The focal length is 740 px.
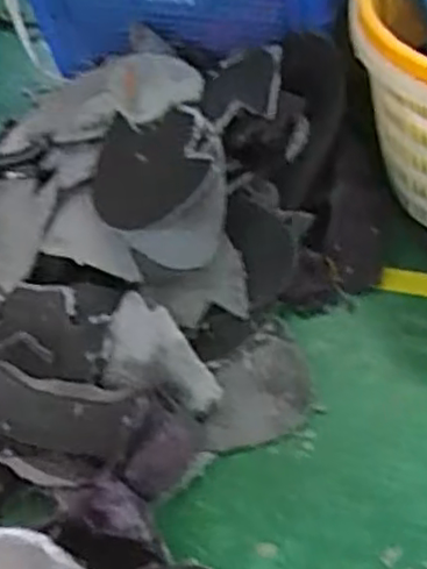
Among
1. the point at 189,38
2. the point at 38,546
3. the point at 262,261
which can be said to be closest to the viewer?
the point at 38,546

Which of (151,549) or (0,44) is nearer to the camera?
(151,549)

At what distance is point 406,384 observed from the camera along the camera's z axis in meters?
1.04

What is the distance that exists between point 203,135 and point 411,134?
0.988ft

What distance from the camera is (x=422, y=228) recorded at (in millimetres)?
1173

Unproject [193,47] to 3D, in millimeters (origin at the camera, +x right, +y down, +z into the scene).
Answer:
(-30, -402, 1328)

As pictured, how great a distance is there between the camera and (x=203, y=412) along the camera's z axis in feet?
3.47

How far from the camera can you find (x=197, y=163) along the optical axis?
1.12 meters

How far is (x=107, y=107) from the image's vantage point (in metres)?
1.27

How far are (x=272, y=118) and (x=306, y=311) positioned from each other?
0.954ft

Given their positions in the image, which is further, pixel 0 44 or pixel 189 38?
pixel 0 44

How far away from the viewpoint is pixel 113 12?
1392 millimetres

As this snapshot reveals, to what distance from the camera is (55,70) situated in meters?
1.60

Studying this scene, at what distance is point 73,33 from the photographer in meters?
1.53

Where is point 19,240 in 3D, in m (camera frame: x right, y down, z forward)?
(-0.311, -0.068, 1.256)

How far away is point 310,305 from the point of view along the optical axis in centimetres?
115.2

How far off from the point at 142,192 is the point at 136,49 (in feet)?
1.05

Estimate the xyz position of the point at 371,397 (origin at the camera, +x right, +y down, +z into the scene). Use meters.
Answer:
(0.226, 0.162, 1.039)

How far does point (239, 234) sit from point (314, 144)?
182 mm

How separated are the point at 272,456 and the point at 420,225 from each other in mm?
435

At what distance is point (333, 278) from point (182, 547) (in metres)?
0.49

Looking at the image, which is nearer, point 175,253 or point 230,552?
point 230,552

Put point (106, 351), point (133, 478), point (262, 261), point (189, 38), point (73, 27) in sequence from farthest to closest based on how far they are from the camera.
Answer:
point (73, 27), point (189, 38), point (262, 261), point (106, 351), point (133, 478)
